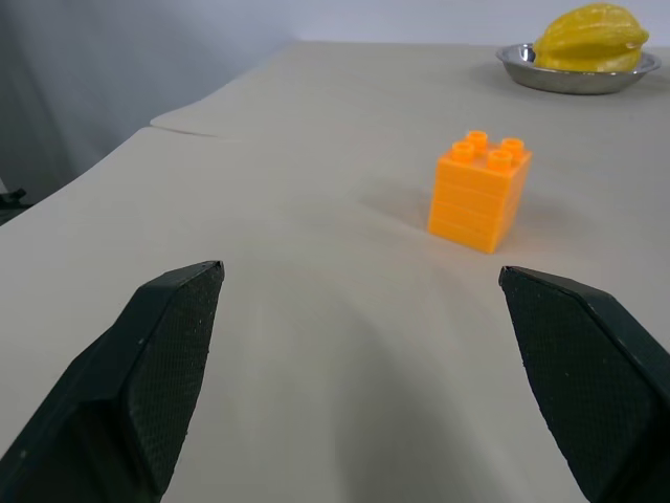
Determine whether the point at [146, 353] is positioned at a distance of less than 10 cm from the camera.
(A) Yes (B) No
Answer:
A
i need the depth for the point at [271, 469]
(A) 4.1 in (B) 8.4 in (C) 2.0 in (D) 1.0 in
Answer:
A
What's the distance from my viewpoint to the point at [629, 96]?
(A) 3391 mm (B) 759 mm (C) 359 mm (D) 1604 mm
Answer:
C
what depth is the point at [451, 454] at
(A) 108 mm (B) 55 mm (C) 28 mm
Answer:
A
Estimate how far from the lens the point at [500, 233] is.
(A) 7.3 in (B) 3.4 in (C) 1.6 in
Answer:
A
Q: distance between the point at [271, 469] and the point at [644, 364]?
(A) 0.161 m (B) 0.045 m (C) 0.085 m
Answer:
C
